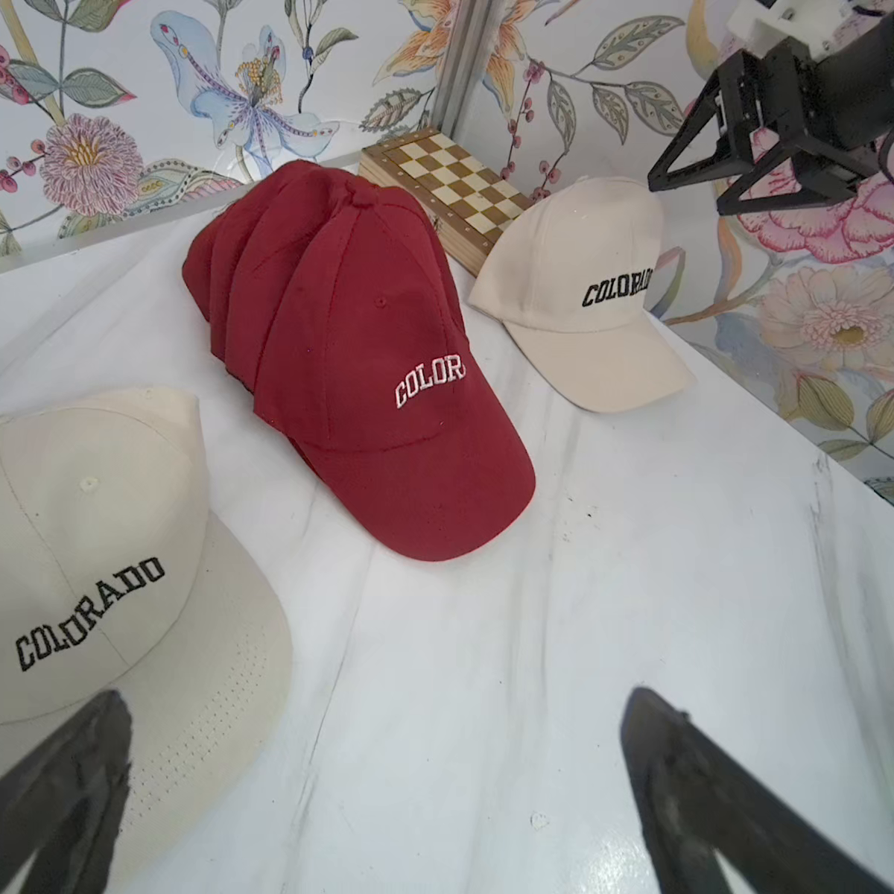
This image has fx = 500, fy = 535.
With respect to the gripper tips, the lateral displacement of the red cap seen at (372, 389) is 0.004 metres to the left.
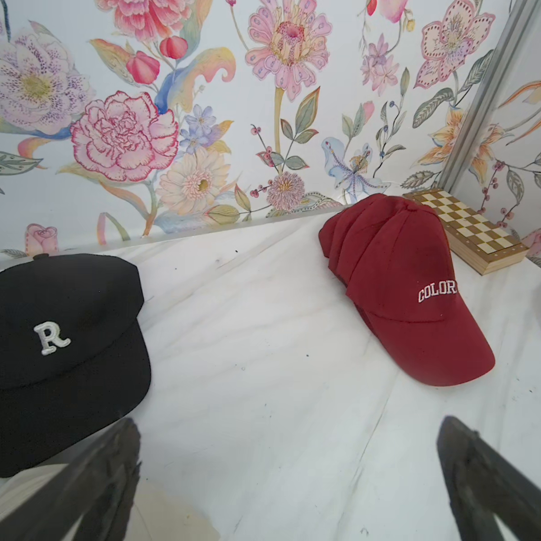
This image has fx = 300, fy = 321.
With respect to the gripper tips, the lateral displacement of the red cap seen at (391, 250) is 0.136 metres to the right.
